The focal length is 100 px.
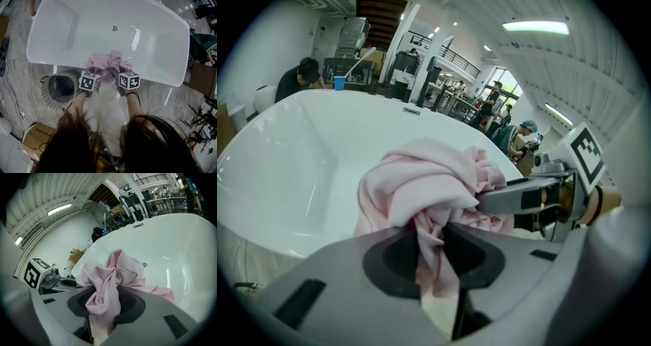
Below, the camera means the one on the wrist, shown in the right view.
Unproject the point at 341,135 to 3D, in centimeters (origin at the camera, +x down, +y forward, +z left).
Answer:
(-22.4, 48.5, 56.1)

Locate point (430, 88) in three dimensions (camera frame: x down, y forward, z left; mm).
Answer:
(-2105, 2130, 33)

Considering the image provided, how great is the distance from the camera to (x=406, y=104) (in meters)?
0.537

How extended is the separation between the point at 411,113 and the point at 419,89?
2247 mm

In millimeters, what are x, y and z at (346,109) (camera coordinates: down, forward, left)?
(-355, 411, 482)

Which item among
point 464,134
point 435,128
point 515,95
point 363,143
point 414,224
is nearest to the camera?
point 414,224

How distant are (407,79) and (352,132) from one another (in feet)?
6.271

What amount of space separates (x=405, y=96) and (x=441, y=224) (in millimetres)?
677

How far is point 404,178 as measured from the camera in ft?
0.311

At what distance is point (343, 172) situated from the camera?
22.53 inches

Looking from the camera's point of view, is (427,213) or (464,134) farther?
(464,134)

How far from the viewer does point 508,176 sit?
0.669 meters

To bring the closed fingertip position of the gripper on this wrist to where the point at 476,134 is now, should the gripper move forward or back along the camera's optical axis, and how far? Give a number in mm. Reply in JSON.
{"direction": "forward", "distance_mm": 737}

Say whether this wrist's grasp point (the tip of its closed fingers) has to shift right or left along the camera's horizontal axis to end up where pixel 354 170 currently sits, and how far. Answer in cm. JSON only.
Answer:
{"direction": "left", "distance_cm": 56.1}

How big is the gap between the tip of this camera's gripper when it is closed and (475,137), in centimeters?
94.3

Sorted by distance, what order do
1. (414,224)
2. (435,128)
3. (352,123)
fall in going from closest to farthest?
(414,224) → (352,123) → (435,128)

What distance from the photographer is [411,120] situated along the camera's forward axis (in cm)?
60.6

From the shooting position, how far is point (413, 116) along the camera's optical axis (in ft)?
1.953

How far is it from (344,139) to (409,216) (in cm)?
72.0

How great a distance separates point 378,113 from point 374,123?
2.46 inches

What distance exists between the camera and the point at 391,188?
96mm

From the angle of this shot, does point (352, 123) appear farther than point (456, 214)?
Yes

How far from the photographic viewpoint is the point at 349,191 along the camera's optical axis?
536 mm

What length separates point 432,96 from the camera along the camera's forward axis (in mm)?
2602

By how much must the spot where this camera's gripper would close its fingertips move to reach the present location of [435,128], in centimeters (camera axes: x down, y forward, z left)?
(-36.8, 58.8, -1.2)

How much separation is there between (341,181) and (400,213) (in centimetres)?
73.1

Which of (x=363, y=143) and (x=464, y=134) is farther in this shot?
(x=464, y=134)
